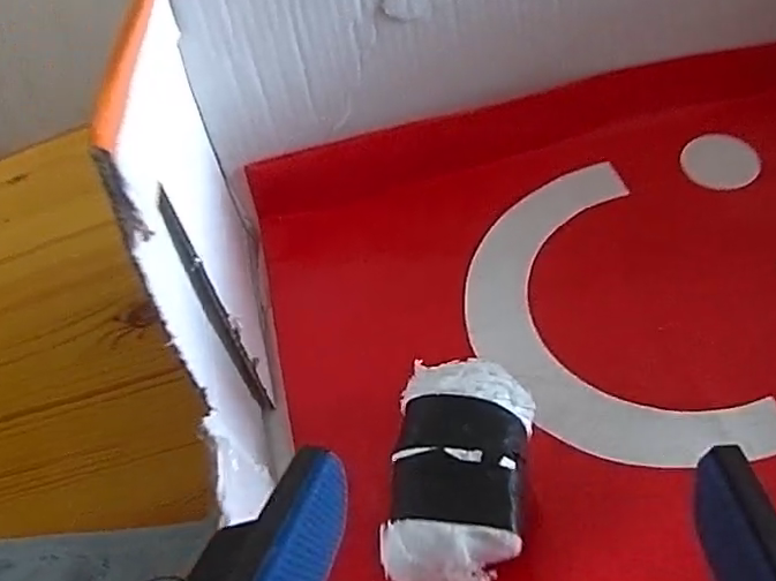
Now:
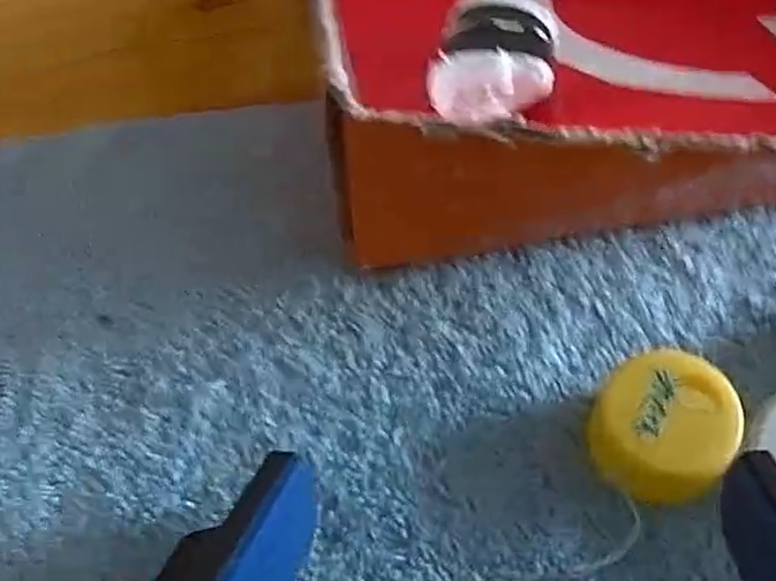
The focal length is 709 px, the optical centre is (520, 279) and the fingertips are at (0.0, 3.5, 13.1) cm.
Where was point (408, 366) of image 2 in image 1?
out of view
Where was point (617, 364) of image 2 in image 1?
out of view
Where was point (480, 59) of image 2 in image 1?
[432, 536]
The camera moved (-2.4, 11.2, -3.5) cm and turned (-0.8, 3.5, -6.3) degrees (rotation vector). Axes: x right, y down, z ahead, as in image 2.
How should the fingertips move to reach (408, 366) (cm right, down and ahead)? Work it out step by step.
In image 1: out of view, so can't triangulate
Depth by eye ≈ 14.9 cm
Right of the camera = (x − centre x) × depth ÷ focal length = (408 − 520) × 14.9 ÷ 709 = -2.4 cm
Down from the camera = (y − centre y) × depth ÷ focal length = (366 − 279) × 14.9 ÷ 709 = 1.8 cm
From the fingertips = (right, down, depth) − fingertips = (-2.4, 1.8, 14.9) − (0.0, 3.5, 13.1) = (-2.4, -1.7, 1.8) cm
Would closing now pinch that exact spot? no
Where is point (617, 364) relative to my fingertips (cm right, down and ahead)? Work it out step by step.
In image 1: out of view, so can't triangulate
Depth by eye ≈ 14.0 cm
Right of the camera = (x − centre x) × depth ÷ focal length = (617 − 520) × 14.0 ÷ 709 = 1.9 cm
Down from the camera = (y − centre y) × depth ÷ focal length = (364 − 279) × 14.0 ÷ 709 = 1.7 cm
From the fingertips = (right, down, depth) − fingertips = (1.9, 1.7, 14.0) − (0.0, 3.5, 13.1) = (1.9, -1.8, 0.9) cm
Would closing now pinch that exact spot? maybe
